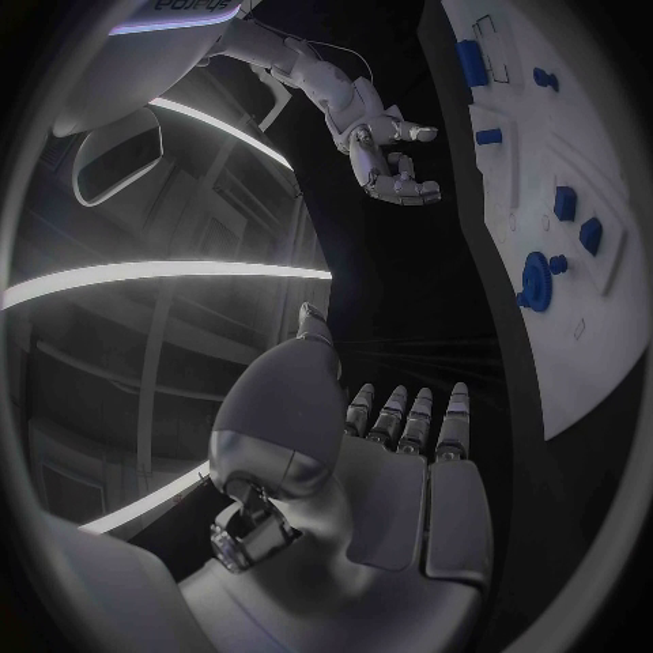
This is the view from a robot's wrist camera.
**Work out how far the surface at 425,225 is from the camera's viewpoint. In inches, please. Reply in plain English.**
The surface at 425,225 is at a depth of 38.8 inches.

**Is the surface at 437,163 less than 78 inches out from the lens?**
Yep.

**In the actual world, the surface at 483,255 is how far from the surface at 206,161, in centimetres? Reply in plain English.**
As the crow flies, the surface at 483,255 to the surface at 206,161 is 301.4 centimetres.

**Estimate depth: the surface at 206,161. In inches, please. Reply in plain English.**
Along the camera's viewing axis, the surface at 206,161 is 70.7 inches out.

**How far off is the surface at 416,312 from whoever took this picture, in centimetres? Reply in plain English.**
The distance between the lens and the surface at 416,312 is 121.0 centimetres.

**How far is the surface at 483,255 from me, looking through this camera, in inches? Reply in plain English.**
From where the picture was taken, the surface at 483,255 is about 13.2 inches away.

